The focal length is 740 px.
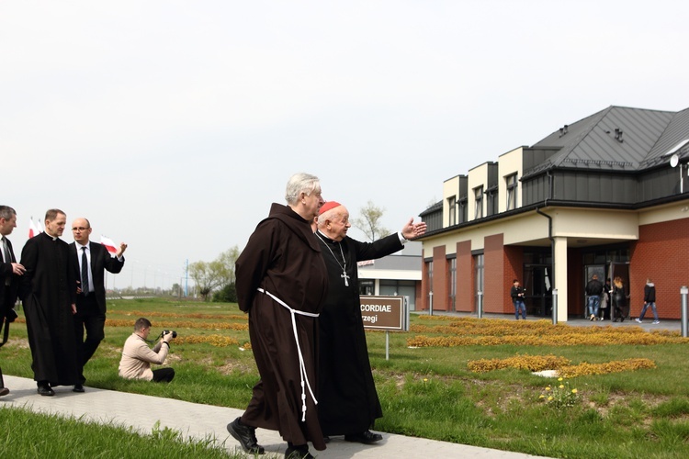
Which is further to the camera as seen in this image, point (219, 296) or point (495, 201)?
point (219, 296)

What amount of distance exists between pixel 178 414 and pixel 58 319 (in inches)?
97.0

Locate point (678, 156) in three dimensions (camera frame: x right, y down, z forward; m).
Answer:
(12.83, -2.81, 28.50)

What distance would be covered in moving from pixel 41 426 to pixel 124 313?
82.9ft

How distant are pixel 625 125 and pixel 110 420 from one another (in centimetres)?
3375

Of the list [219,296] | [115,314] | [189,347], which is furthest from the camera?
[219,296]

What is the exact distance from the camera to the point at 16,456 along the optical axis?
4.64 metres

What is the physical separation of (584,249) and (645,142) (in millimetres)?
5647

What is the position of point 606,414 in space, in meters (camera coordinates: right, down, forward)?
(2.61, 1.84, 7.39)

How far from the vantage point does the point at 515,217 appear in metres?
35.2

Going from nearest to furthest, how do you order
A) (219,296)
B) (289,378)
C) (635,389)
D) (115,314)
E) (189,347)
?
(289,378) < (635,389) < (189,347) < (115,314) < (219,296)

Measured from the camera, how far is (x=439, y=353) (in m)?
12.6

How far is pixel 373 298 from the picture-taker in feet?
37.0

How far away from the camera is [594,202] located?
30875 mm

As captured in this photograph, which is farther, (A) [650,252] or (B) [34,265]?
(A) [650,252]

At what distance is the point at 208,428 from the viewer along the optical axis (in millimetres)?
6535

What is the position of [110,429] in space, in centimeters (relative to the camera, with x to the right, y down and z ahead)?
(-182, 156, 578)

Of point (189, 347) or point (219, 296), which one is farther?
point (219, 296)

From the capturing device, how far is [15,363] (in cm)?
1155

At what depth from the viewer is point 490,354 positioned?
1249 cm

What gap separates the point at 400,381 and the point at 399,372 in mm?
447

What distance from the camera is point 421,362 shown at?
10523 mm

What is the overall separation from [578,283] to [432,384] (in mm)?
29740
